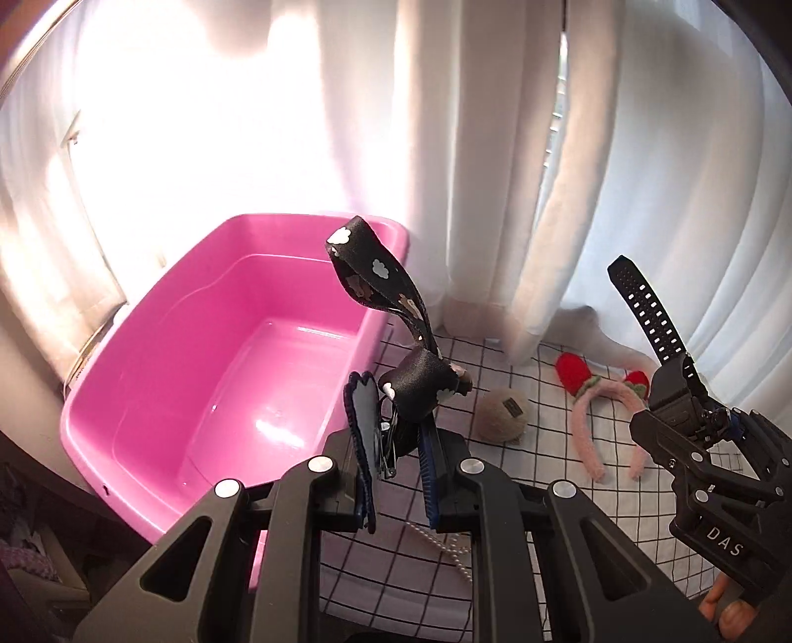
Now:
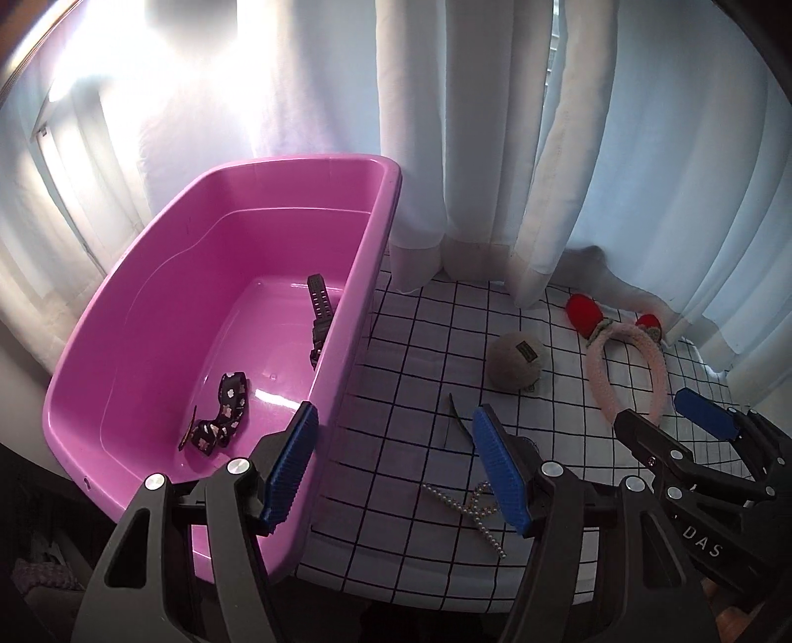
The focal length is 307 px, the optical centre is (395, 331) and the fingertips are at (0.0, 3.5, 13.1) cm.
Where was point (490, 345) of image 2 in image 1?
[480, 399]
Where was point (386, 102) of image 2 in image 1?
[400, 169]
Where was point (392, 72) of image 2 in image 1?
[406, 143]
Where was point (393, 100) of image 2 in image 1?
[405, 169]
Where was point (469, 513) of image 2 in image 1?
[447, 550]
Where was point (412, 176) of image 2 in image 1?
[418, 239]
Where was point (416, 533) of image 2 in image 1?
[398, 566]
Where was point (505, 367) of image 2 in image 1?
[491, 420]
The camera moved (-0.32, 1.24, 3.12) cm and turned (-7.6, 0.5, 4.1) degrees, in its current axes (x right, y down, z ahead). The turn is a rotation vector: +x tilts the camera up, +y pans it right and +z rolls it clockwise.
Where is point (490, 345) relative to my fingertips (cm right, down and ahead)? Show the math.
Same point in image 1: (480, 399)
Lens distortion: small
With the camera's turn undone = (480, 399) rotated by (7.6, -0.5, -4.1) degrees = (479, 351)
Disparity in x = 479 - 490 = -11 px
Pixels from centre = 479 - 395 = 84 px
Depth = (focal length * move right - pixels from centre * move ahead) / disparity = (307 * (-0.32) - 84 * 3.12) / (-11) = (-98.24 - 262.08) / (-11) = -360.32 / (-11) = 32.8 cm
Right of the camera: about 10.6 cm
Down from the camera: about 1.5 cm
From the fingertips = (right, down, depth) - fingertips = (10.6, 1.5, 32.8) - (0.0, 3.5, 13.1) = (10.6, -2.0, 19.7) cm
Would closing now pinch that exact spot? no
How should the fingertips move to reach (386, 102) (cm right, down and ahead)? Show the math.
Same point in image 1: (400, 169)
Lens distortion: too large to triangulate
Depth by eye: about 22.3 cm
Right of the camera: about -0.8 cm
Down from the camera: about -21.1 cm
From the fingertips = (right, down, depth) - fingertips = (-0.8, -21.1, 22.3) - (0.0, 3.5, 13.1) = (-0.8, -24.6, 9.2) cm
Would closing now pinch that exact spot? no
